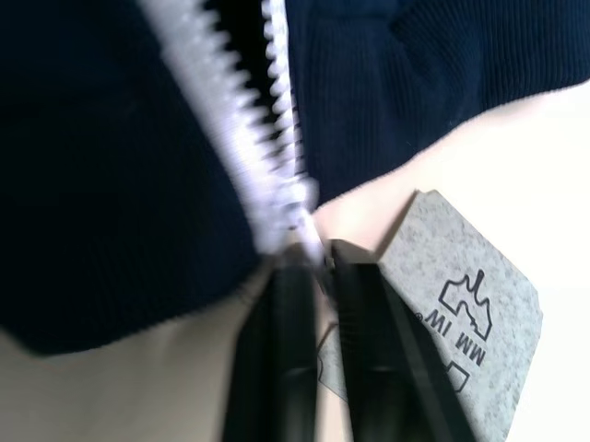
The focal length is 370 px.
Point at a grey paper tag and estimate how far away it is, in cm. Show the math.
Pixel: (472, 298)
Edges: (413, 202), (521, 389)
Size in pixels = √((521 - 413)² + (389 - 202)²) = 216 px
Real size ≈ 7.7 cm
Depth = focal length · real size / size in pixels = 370 · 7.7 / 216 = 13.2 cm
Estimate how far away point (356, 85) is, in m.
0.10
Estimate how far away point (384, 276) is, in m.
0.08
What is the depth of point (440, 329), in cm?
11.7
